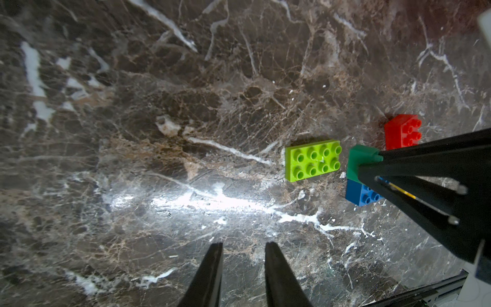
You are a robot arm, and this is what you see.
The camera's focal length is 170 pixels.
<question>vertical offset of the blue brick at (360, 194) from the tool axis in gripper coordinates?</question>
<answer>Move the gripper 4.4 cm down.</answer>
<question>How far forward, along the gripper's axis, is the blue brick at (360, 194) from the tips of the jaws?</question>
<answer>Roughly 9.9 cm.</answer>
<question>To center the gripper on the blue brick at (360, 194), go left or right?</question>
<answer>I'd say right.</answer>
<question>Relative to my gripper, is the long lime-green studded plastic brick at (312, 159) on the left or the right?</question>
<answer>From what I can see, right.</answer>
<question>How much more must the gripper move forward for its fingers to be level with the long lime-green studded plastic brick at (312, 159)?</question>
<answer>8.7 cm.</answer>
